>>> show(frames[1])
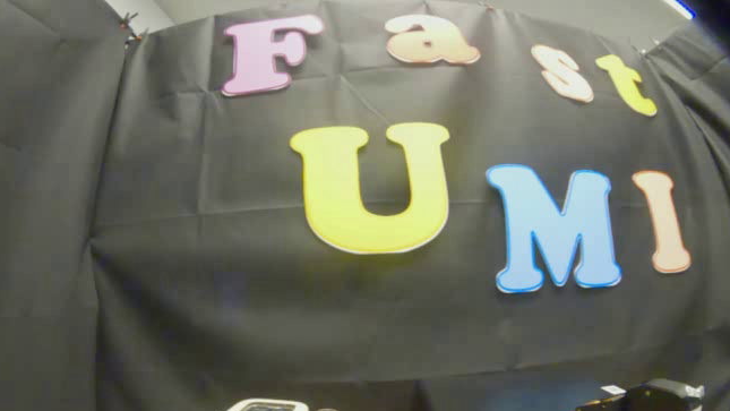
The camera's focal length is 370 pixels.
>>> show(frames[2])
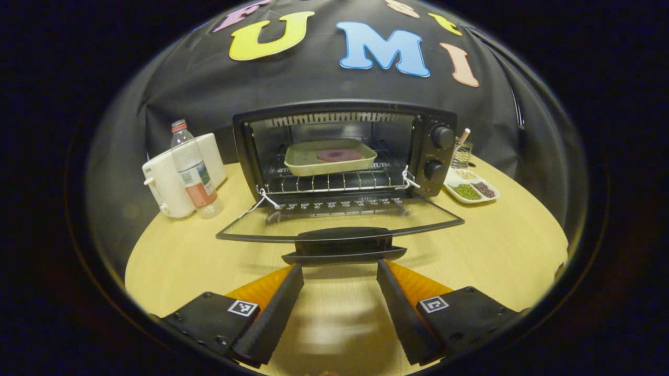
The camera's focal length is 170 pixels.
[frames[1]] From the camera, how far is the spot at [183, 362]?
66.4cm
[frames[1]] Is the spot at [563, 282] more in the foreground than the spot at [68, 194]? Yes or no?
No
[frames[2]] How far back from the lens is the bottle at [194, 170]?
23.8cm
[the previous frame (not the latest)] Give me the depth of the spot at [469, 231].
77.5cm
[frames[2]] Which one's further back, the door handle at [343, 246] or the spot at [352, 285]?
The spot at [352, 285]
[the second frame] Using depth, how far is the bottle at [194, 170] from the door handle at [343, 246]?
31.4cm
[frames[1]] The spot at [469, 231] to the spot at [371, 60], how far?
55.8cm
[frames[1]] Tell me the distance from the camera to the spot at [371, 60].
92.5cm
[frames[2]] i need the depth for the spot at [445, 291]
7.1cm
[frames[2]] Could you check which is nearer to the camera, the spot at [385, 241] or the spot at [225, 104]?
The spot at [385, 241]
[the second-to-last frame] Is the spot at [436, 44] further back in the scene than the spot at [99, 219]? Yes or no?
Yes
